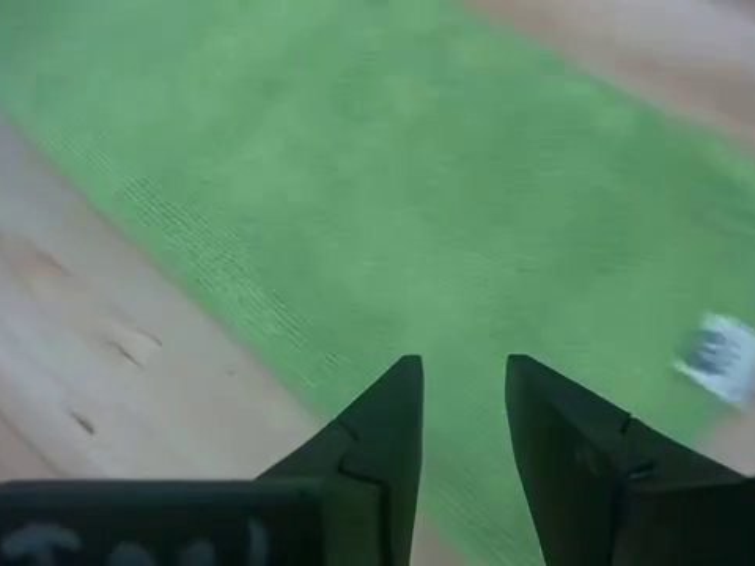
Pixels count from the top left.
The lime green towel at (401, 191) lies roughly 0.10 m from the fingertips.
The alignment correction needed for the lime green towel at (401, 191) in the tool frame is 0.02 m to the left and 0.02 m up.
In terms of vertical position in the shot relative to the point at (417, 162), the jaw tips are further down.
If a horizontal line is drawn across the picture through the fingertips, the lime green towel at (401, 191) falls above it.
